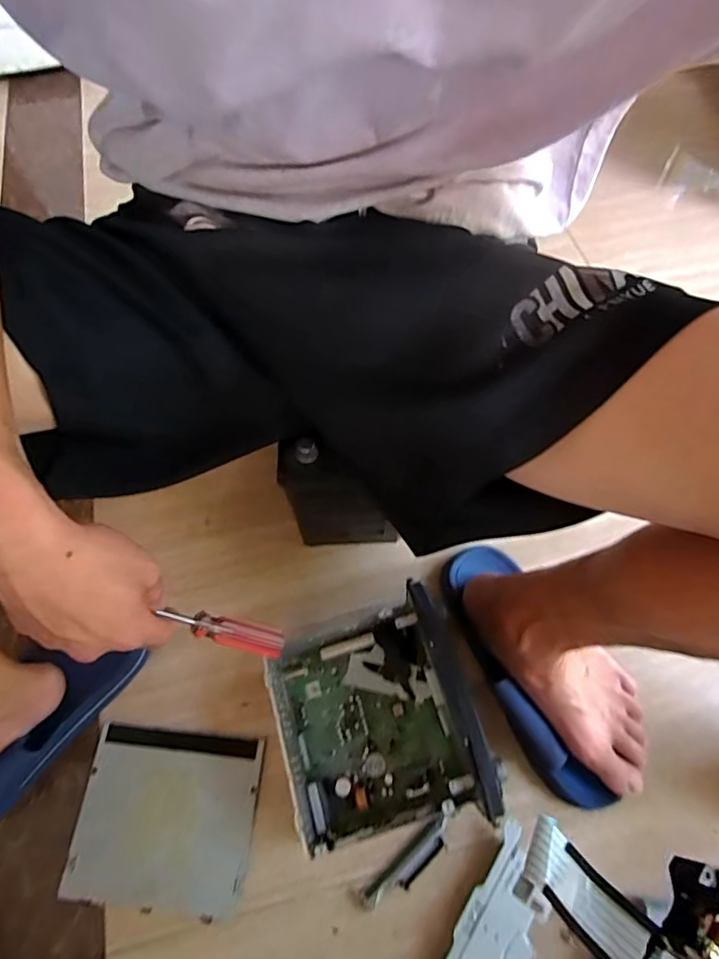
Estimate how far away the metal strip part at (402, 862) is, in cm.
51.5
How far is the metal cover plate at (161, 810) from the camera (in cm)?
53.9
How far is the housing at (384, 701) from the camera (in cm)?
53.4
